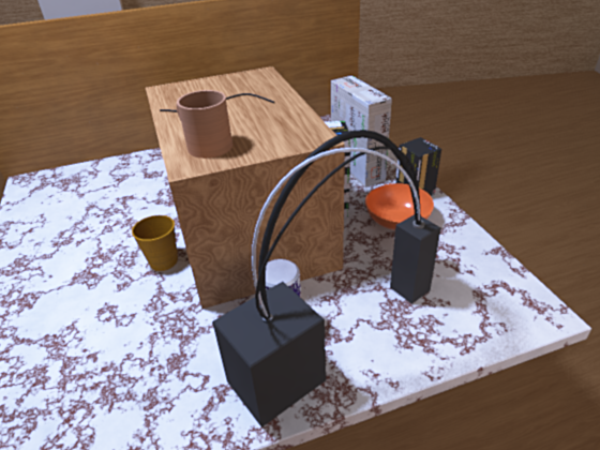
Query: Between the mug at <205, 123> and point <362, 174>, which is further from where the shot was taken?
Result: point <362, 174>
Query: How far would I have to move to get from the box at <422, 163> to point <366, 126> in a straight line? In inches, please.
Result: 5.9 inches
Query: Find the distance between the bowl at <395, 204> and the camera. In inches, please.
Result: 42.0 inches
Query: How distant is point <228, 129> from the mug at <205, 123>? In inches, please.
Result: 1.9 inches
